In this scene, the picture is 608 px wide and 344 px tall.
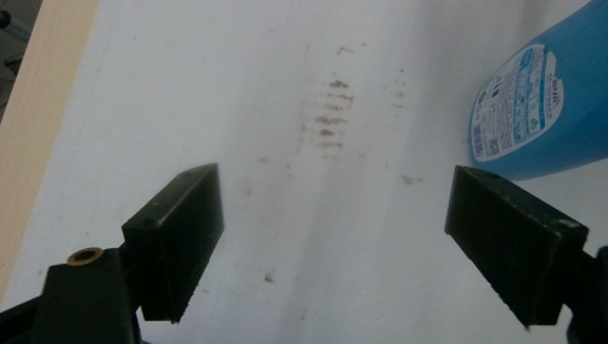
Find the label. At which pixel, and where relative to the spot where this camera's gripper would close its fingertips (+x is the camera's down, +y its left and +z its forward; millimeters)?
(518,101), offset (-51, -121, 75)

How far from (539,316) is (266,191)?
0.224m

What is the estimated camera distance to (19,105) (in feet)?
1.061

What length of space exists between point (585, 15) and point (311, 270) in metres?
0.231

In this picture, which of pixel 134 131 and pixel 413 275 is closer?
pixel 413 275

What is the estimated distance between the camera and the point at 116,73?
310mm

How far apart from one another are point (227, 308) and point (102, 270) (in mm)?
228

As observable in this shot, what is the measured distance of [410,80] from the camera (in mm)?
272

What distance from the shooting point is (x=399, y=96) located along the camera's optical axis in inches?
10.70

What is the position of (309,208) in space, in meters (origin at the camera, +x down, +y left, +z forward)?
(0.031, -0.004, 0.268)

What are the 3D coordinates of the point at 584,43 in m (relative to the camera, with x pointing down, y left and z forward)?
(-0.059, -0.127, 0.141)

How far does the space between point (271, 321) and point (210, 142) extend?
0.166 m

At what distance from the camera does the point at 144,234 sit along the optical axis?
0.068 metres

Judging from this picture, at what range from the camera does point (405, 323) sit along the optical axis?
0.811ft

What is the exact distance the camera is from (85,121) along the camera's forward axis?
30.8 cm

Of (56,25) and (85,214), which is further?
(56,25)

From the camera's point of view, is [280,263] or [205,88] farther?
[205,88]

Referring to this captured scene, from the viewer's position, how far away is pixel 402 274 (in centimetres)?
25.2
